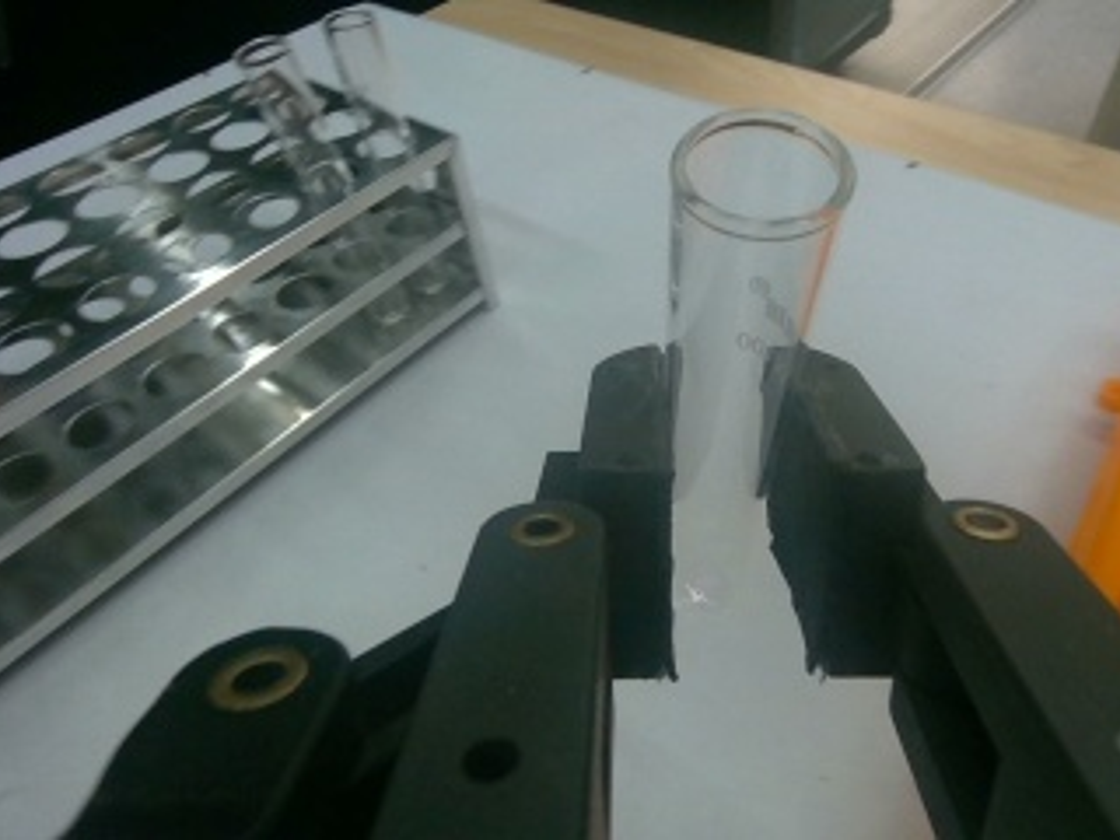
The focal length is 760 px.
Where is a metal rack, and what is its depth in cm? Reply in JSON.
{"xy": [173, 306], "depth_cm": 20.0}
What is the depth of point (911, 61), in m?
1.933
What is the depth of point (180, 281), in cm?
20.6
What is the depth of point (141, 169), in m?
0.244
